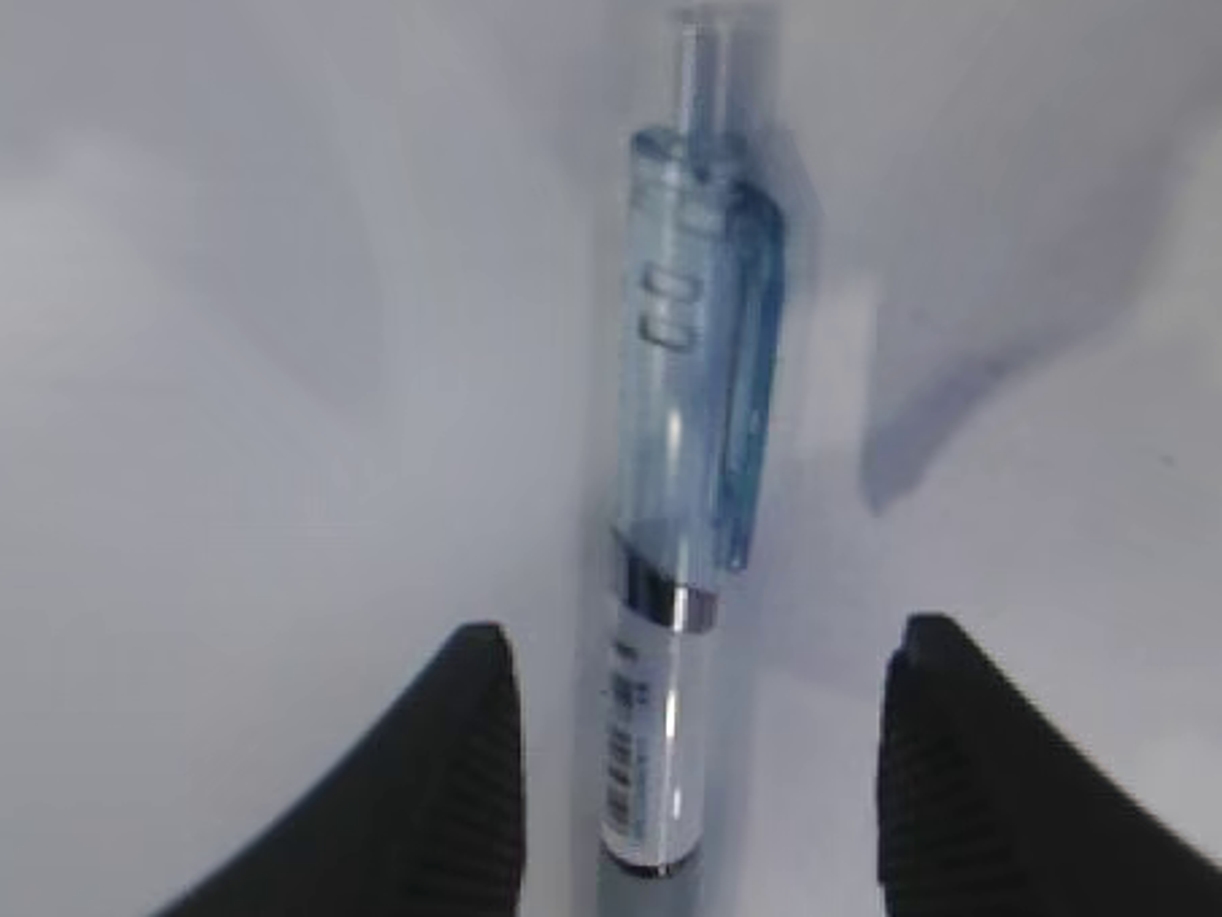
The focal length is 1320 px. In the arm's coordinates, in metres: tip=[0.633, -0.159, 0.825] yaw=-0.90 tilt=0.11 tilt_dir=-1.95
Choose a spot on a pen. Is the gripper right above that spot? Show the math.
Pen: at (700, 316)
Spot straight below the gripper: (683, 549)
Gap right in the picture ≈ 0.001 m
Gap up in the picture ≈ 0.024 m
Picture right, in the arm's axes = (cos(yaw), sin(yaw)) = (cos(-0.90), sin(-0.90)) = (0.622, -0.783)
Picture up, in the arm's axes = (-sin(yaw), cos(yaw)) = (0.783, 0.622)
Move = gap right · picture right + gap up · picture up = 0.001 · (0.622, -0.783) + 0.024 · (0.783, 0.622) = (0.019, 0.014) m
New position = tip + move = (0.633, -0.159) + (0.019, 0.014) = (0.652, -0.145) m
Distance to move = √(0.019² + 0.014²) = 0.024 m
Lined up (within 0.02 m)? 0.024 ≥ 0.02, so no
